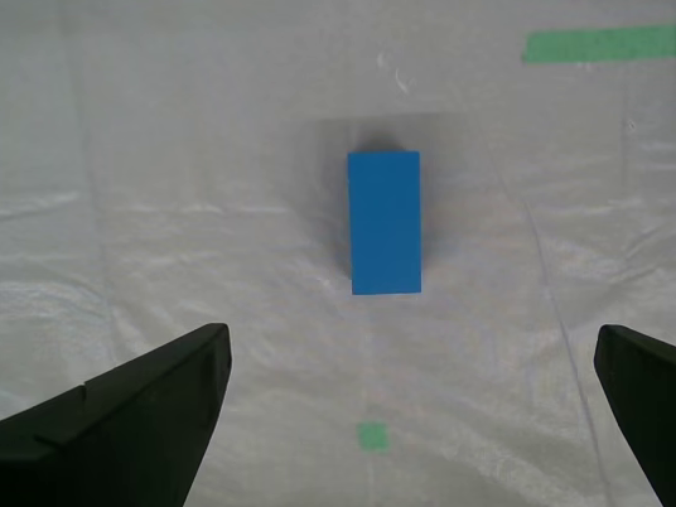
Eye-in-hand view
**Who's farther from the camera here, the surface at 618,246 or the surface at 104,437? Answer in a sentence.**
Between the surface at 618,246 and the surface at 104,437, the one lying at greater depth is the surface at 618,246.

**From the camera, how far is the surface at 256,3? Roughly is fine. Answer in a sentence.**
The camera sees the surface at 256,3 at a depth of 29 cm.

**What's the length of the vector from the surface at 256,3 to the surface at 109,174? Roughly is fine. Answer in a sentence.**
The segment joining the surface at 256,3 and the surface at 109,174 has a length of 14 cm.

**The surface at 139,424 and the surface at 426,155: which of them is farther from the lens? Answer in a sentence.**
Of the surface at 139,424 and the surface at 426,155, the more remote from the camera is the surface at 426,155.

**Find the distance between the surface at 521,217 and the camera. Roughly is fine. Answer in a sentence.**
From where the picture was taken, the surface at 521,217 is about 31 cm away.

